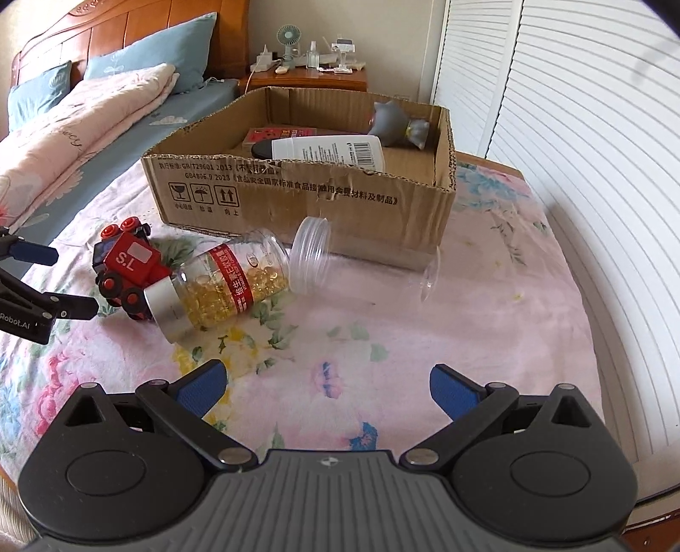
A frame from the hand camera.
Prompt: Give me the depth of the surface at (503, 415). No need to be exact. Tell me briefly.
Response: It's roughly 0.07 m from the lens.

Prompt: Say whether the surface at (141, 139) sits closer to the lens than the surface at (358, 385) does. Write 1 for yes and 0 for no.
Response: 0

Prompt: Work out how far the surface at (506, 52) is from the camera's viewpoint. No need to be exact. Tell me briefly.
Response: It's about 0.49 m away.

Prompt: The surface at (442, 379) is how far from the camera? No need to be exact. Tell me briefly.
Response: I'd say 0.11 m.

